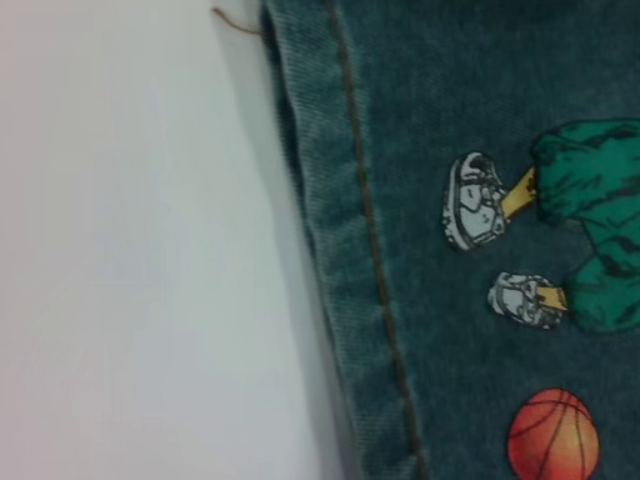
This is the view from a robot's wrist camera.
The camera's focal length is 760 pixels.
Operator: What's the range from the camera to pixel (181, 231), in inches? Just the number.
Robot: 6.4
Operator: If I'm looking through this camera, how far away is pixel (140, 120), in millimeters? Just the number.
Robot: 160
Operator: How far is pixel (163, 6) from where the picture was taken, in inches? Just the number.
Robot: 6.4
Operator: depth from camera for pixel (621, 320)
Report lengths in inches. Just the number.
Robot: 8.1
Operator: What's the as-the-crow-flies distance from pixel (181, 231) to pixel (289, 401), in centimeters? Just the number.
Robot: 4.5
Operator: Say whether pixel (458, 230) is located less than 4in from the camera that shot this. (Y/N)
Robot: N
